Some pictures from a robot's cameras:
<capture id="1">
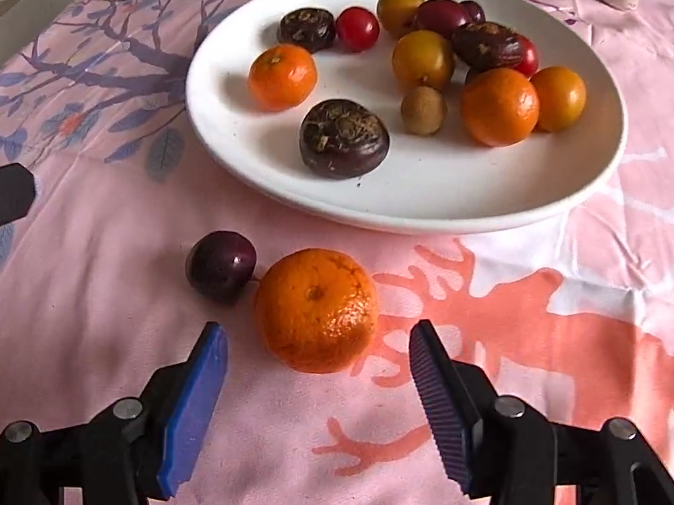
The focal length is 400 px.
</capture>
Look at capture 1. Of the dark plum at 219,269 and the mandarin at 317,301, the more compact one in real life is the dark plum.
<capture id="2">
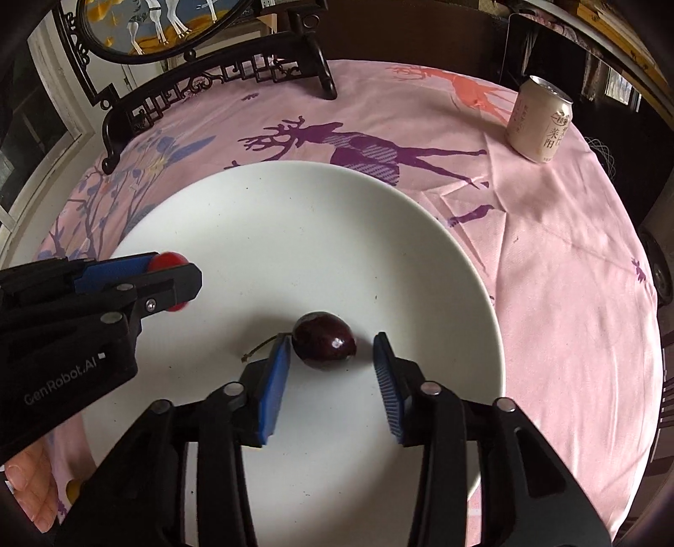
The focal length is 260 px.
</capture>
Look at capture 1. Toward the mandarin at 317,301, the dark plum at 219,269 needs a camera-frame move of 3.7 centimetres to the right, 0.8 centimetres down and 2.1 centimetres back.
